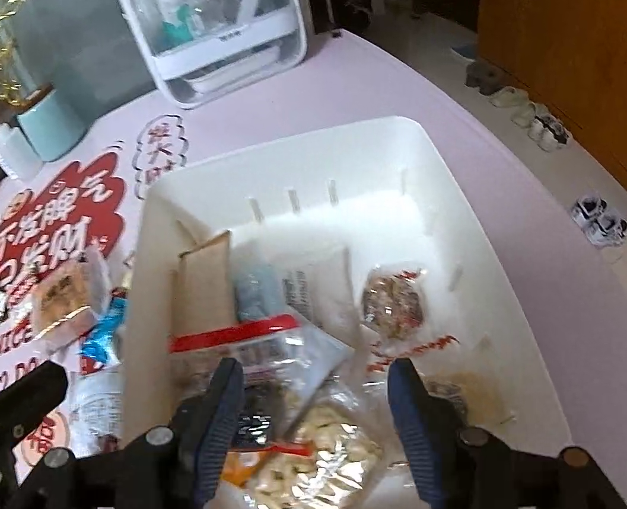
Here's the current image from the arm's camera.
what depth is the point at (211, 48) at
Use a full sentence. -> Along the camera's viewing axis, the point at (211, 48) is 0.465 m out.
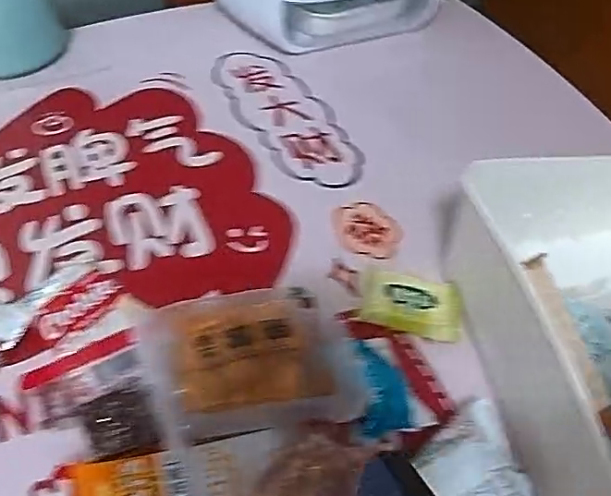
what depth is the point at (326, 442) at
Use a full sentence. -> Along the camera's viewing axis, the point at (326, 442) is 0.282 m out.
